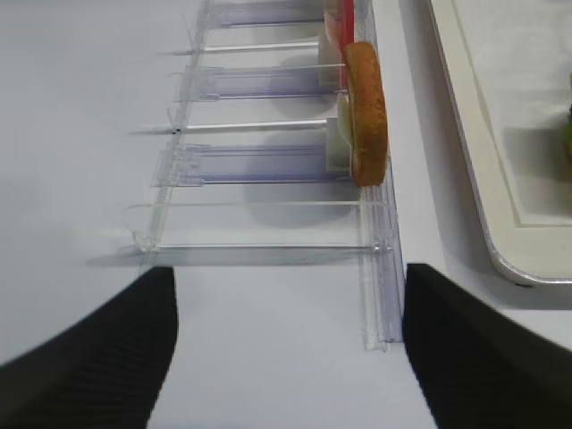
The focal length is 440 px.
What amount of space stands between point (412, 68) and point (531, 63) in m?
0.115

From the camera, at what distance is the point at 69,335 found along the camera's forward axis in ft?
0.265

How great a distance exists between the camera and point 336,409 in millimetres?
284

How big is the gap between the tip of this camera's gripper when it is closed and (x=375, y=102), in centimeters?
19.3

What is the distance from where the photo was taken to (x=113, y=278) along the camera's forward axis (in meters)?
0.351

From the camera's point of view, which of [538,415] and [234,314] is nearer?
[538,415]

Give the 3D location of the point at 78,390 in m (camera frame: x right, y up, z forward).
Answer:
(-0.031, -0.029, 0.066)

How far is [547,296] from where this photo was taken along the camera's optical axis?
1.044ft

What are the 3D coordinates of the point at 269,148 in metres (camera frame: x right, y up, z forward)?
(-0.017, 0.043, 0.411)

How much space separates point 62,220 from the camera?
386 mm

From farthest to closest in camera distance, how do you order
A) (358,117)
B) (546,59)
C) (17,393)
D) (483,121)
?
1. (546,59)
2. (483,121)
3. (358,117)
4. (17,393)

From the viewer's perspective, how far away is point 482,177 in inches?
14.00

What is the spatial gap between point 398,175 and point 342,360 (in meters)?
0.164

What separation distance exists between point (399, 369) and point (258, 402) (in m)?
0.097

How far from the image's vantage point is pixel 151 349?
10.0 centimetres

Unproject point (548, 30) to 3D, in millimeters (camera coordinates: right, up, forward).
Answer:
(280, 175, 472)

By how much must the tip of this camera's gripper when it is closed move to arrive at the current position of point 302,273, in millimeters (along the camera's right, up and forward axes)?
(11, -33, 220)

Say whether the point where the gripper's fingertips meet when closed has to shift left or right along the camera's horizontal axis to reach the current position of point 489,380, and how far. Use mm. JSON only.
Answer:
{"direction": "right", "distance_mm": 34}

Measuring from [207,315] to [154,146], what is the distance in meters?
0.180

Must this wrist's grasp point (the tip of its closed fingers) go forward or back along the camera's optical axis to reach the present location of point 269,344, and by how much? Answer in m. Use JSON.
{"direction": "forward", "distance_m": 0.191}

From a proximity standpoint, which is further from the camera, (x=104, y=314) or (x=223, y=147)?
(x=223, y=147)

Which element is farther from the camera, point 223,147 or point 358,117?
point 223,147

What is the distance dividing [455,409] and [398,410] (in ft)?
0.705

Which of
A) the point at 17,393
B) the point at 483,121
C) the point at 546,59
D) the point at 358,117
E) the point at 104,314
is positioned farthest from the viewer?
the point at 546,59

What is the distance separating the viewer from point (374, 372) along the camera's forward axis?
29.6cm

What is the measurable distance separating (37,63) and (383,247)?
437 millimetres

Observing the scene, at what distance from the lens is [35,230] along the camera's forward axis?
0.382 m
